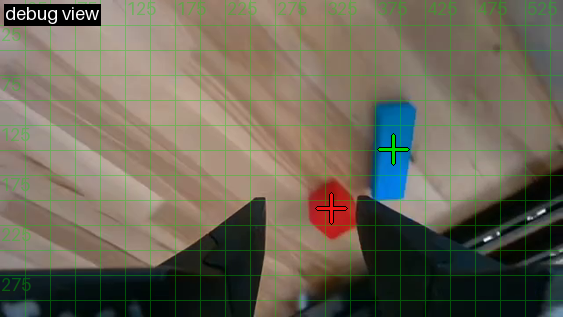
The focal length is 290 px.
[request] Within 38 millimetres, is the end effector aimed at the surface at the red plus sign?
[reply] Nope.
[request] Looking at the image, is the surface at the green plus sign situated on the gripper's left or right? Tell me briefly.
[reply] For the surface at the green plus sign, it's right.
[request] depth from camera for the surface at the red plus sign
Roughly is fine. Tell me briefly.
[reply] The depth is 222 millimetres.
